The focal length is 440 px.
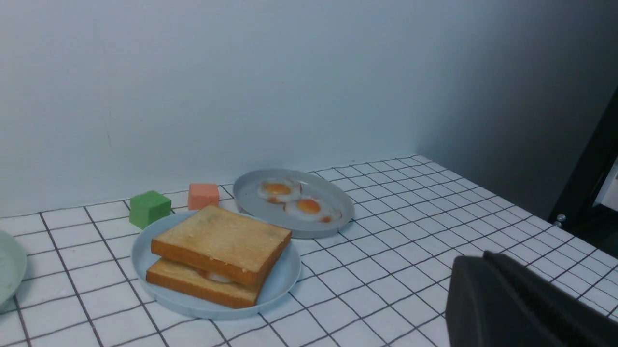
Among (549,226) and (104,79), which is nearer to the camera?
(104,79)

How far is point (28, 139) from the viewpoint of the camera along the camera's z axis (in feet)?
1.604

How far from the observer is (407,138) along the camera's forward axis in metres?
0.985

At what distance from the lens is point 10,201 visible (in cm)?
50.6

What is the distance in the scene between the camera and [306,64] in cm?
69.8

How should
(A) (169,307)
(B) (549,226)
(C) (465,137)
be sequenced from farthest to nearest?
(C) (465,137) → (B) (549,226) → (A) (169,307)

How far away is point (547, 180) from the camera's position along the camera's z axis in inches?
69.49

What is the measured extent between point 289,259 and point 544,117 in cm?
125.9

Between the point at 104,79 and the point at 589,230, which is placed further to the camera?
the point at 589,230

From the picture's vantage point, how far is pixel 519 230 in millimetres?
786

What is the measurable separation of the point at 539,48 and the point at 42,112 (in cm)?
119.8

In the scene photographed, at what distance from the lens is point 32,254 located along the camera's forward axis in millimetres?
458

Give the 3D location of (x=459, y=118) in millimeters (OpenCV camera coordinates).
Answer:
(372, -152, 1096)

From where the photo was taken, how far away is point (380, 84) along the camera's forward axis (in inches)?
33.02

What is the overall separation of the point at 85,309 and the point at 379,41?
24.48 inches

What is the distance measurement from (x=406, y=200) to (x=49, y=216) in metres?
0.562

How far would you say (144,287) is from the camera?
0.437m

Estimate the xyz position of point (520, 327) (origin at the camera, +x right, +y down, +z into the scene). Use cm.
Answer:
(4.1, 2.9, 8.5)

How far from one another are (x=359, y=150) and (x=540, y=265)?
1.258 ft

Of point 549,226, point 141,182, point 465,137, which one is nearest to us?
point 141,182

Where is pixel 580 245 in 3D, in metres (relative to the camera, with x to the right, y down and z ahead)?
(0.480, 0.119, 0.782)

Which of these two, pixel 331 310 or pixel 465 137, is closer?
pixel 331 310

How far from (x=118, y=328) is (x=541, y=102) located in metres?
1.397
